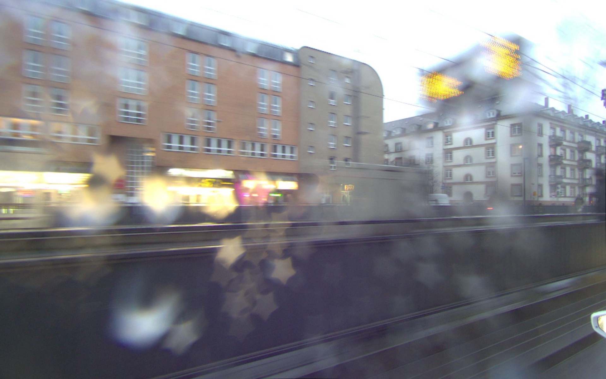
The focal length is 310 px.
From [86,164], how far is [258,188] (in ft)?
59.7

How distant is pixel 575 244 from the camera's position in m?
4.56

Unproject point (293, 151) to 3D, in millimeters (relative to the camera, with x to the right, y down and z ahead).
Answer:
(-1465, -4716, 38195)

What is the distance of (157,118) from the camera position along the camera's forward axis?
30.5 meters

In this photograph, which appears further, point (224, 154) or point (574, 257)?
point (224, 154)

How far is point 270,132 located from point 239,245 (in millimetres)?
28221

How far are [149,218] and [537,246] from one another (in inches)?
505

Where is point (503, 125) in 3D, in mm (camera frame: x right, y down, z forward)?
(33242, -10681, 52099)

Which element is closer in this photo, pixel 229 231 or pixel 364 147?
pixel 229 231

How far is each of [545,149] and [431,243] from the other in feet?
207

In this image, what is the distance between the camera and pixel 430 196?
11.6ft

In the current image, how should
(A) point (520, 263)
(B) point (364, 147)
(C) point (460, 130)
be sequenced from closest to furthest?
1. (A) point (520, 263)
2. (B) point (364, 147)
3. (C) point (460, 130)

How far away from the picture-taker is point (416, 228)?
11.4 ft

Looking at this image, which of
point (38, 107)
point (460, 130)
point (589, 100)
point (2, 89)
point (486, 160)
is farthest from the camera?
point (460, 130)

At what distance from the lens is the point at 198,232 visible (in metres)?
10.4

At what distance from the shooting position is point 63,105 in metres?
28.7

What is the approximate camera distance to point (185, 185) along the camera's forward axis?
31478mm

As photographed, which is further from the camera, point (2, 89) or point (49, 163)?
point (2, 89)

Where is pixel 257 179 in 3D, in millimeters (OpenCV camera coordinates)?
(-5461, -1362, 35242)

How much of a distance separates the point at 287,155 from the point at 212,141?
29.5 feet

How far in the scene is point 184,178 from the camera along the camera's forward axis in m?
26.0

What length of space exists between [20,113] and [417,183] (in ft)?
110

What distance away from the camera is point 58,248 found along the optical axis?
855 centimetres
